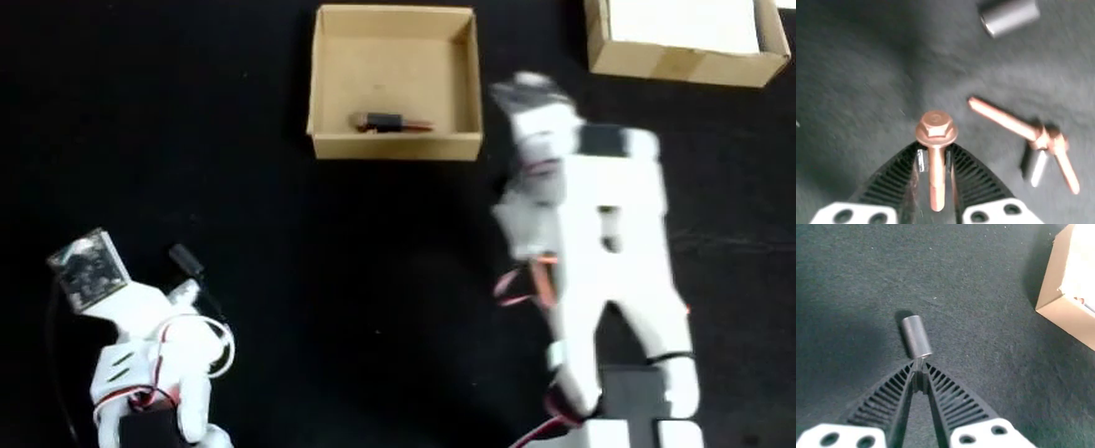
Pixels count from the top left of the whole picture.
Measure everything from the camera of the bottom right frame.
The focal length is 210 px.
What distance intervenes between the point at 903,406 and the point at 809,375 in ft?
0.272

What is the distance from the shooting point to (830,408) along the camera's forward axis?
0.447 ft

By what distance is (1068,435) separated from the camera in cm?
19.6

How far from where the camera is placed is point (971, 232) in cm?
23.5

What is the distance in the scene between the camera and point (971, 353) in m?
0.187

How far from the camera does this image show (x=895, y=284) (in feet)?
0.594

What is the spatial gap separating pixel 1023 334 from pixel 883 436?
177mm

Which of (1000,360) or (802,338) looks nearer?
(802,338)

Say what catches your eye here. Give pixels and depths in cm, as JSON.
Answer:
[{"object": "sleeve", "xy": [916, 337], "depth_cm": 15.9}]

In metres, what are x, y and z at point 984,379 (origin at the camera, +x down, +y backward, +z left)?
(0.037, -0.184, -0.033)

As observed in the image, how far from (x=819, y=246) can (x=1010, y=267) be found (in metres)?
0.187

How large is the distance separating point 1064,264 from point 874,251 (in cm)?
18.9

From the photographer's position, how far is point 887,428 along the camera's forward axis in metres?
0.079

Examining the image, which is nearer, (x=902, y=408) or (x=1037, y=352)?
(x=902, y=408)

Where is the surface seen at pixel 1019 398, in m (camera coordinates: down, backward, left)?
(0.055, -0.190, -0.065)

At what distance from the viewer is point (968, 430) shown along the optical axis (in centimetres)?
7.8

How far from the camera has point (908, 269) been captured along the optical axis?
0.190 m

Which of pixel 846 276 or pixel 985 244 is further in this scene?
pixel 985 244
